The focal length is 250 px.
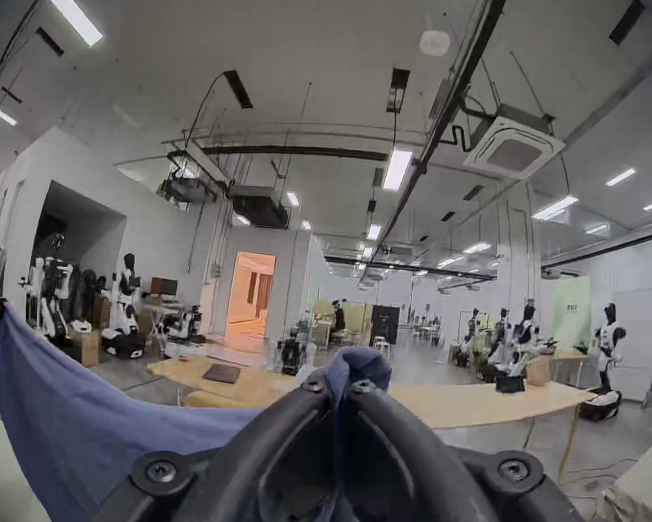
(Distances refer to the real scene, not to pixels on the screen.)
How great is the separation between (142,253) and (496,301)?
27.932ft

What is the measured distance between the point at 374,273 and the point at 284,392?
25.089ft

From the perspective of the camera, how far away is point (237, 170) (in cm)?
598.5

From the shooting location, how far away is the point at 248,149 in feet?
12.525

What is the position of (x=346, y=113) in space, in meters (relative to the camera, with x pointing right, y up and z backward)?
(0.419, 3.113, -4.638)

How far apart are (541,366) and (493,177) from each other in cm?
590.4

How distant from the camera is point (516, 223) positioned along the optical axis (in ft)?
17.149

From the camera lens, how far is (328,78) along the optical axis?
12.356 feet

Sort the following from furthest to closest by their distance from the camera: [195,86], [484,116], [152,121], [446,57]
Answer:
[152,121] > [195,86] > [446,57] > [484,116]

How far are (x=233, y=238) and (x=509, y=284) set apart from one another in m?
7.401

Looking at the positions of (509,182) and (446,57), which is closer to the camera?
(446,57)

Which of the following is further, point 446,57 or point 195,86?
point 195,86

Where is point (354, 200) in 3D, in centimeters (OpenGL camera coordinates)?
(103.8, 220.7, -879.9)

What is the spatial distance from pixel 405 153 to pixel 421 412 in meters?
3.034

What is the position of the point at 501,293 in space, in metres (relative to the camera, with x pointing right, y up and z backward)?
(4.529, -0.828, -5.300)

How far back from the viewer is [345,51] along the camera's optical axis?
122.74 inches

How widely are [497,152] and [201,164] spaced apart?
455.7cm

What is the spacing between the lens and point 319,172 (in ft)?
23.895

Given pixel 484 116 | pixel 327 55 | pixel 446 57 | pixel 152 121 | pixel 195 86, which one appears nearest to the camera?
pixel 484 116

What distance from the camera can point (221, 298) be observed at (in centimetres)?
623.1

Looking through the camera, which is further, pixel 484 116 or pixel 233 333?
pixel 233 333

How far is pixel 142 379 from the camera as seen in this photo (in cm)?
229.3

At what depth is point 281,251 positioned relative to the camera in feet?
21.102
